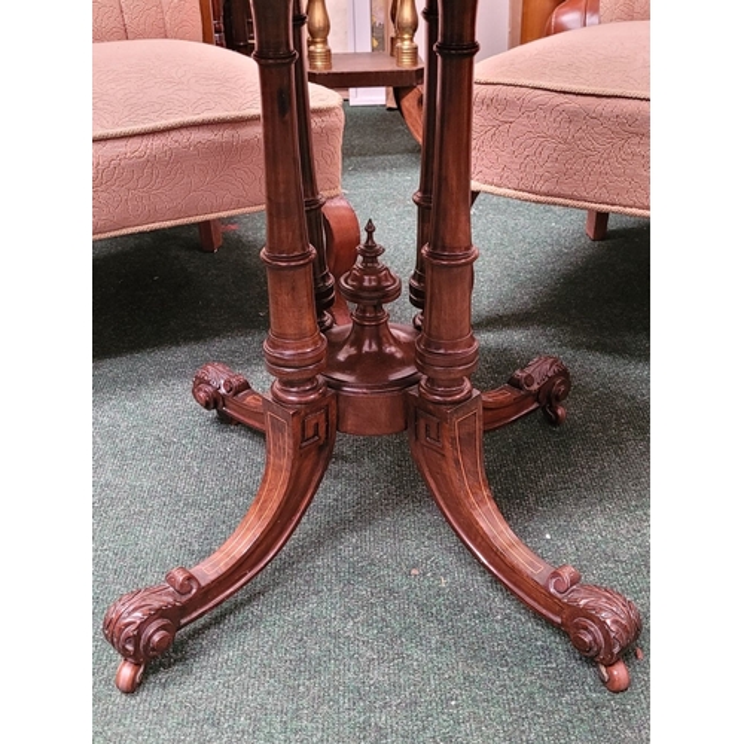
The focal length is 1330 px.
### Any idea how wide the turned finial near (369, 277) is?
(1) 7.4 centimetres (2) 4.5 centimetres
1

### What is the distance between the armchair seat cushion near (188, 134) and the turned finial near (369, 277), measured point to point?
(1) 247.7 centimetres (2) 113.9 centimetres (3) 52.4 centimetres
3

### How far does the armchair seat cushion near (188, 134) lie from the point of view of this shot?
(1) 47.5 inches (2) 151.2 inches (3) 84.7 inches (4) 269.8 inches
3

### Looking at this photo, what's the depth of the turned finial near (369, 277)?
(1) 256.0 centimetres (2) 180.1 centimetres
2

